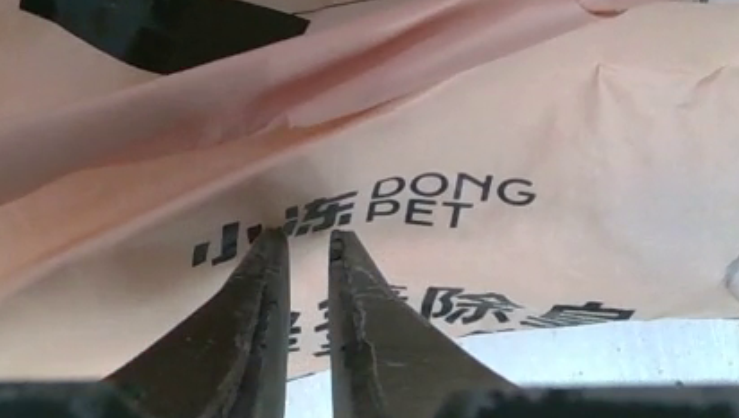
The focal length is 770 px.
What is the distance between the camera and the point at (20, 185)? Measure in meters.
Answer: about 0.124 m
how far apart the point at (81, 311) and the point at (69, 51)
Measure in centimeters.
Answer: about 4.9 cm
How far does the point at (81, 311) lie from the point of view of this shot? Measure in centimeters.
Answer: about 13.5 cm
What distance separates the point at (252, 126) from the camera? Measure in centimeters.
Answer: about 13.1 cm
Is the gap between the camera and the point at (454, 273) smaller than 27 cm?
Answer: yep
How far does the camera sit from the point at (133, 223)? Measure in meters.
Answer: about 0.129 m
